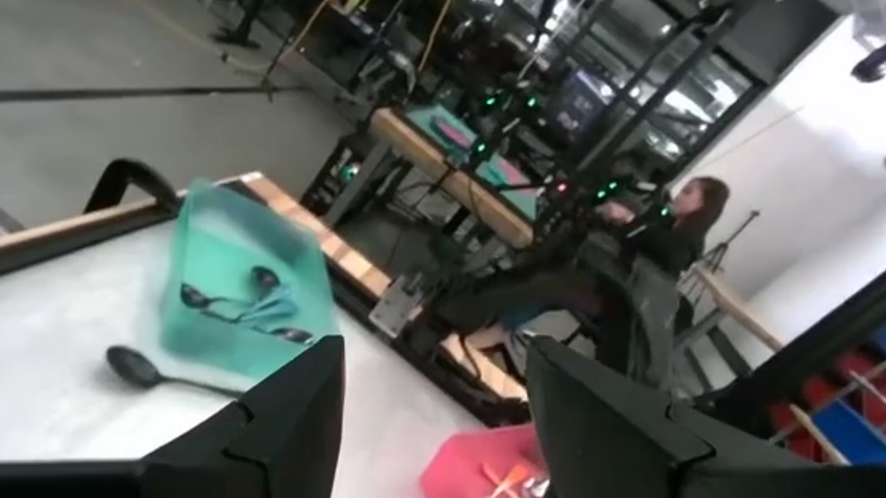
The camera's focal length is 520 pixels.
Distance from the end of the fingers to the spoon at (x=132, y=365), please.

418 mm.

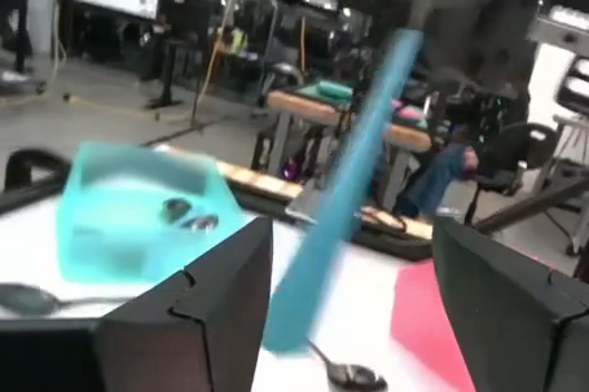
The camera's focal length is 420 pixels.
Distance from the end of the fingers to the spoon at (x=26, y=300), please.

356 mm.

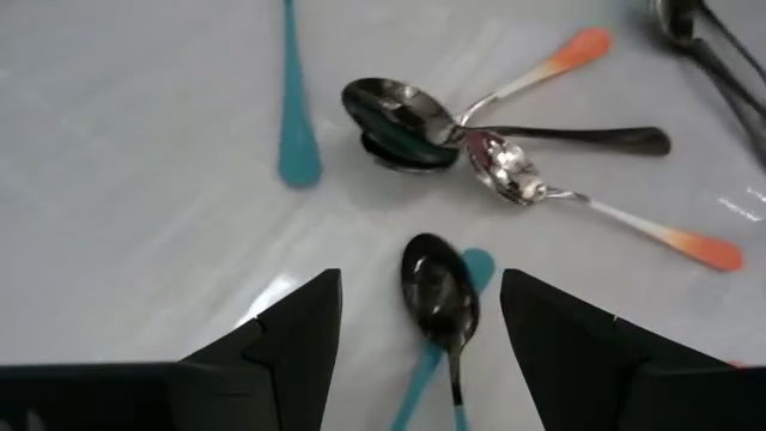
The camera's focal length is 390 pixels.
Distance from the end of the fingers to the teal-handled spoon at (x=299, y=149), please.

103 mm.

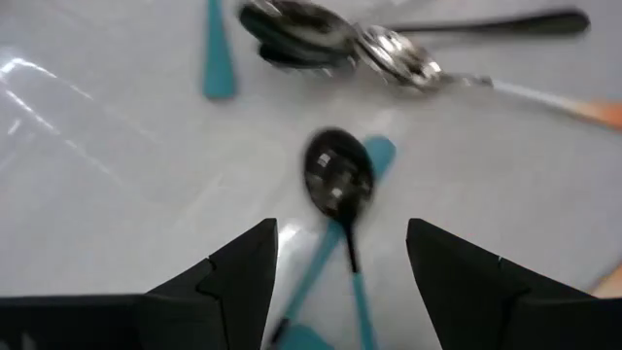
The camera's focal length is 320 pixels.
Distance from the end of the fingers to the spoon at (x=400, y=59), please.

95 mm.

